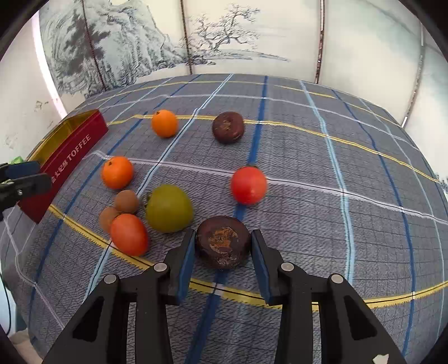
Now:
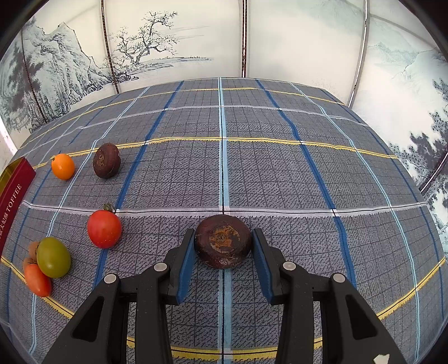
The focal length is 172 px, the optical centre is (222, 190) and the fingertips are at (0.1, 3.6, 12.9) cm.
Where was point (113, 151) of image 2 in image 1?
[240, 120]
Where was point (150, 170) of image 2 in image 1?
[274, 146]
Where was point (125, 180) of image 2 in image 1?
[250, 149]
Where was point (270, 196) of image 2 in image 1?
[366, 188]
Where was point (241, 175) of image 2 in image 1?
[346, 167]
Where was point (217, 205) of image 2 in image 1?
[338, 187]
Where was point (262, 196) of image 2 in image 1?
[362, 186]
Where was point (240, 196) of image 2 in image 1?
[350, 183]
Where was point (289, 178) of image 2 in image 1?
[376, 177]
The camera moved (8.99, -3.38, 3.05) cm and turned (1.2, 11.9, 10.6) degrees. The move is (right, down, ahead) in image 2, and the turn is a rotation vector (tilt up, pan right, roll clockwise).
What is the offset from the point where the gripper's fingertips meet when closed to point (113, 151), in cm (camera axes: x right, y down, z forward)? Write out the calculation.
Match in image 1: (240, 120)
Lens distortion: too large to triangulate
Depth: about 16.1 cm
Right of the camera: about -12.2 cm
Down from the camera: about -4.3 cm
Offset = (right, down, depth) - fingertips = (-12.2, -4.3, 16.1) - (0.1, 3.6, 12.9) = (-12.3, -7.9, 3.2) cm
If I closed now, would that point be between the fingertips? no
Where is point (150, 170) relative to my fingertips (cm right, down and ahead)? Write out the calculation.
Match in image 1: (274, 146)
Lens distortion: too large to triangulate
Depth: about 17.6 cm
Right of the camera: about -8.0 cm
Down from the camera: about -2.1 cm
Offset = (right, down, depth) - fingertips = (-8.0, -2.1, 17.6) - (0.1, 3.6, 12.9) = (-8.1, -5.7, 4.7) cm
If I closed now, would that point be between the fingertips? no
